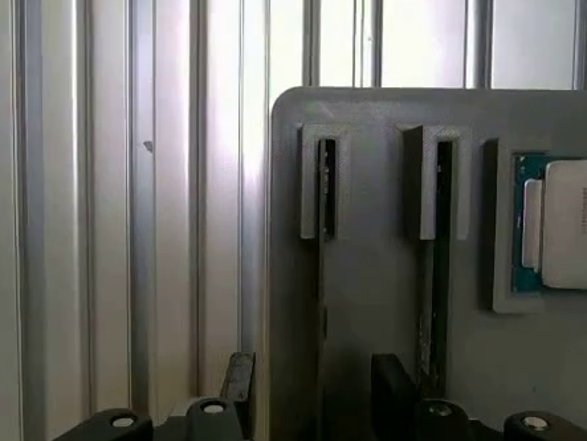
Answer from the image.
What's the depth of the grey holder seen at (380, 111) in this frame?
Maybe 178 millimetres.
Determine the distance from the point at (94, 289) to the point at (404, 252).
Roughly 112 millimetres.
Checking: how far is the point at (404, 252) from my camera right now?
About 182 millimetres from the camera.
